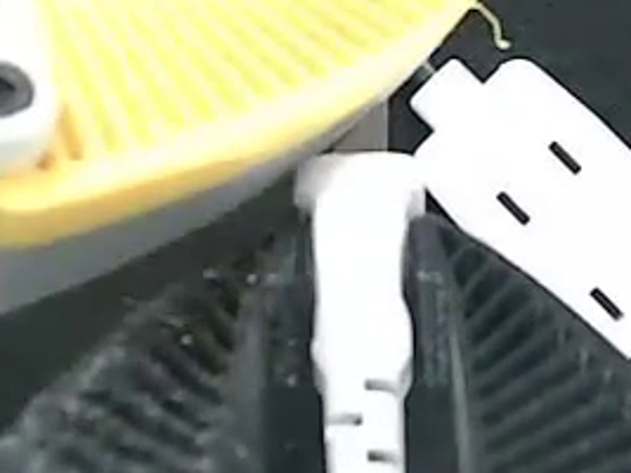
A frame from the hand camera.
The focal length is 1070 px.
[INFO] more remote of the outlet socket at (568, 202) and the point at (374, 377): the outlet socket at (568, 202)
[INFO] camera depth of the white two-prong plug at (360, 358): 117 millimetres
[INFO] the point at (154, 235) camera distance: 101 millimetres
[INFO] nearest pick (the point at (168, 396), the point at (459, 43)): the point at (168, 396)
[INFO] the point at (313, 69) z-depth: 104 millimetres
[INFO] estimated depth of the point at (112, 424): 97 millimetres
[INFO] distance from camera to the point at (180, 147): 93 millimetres
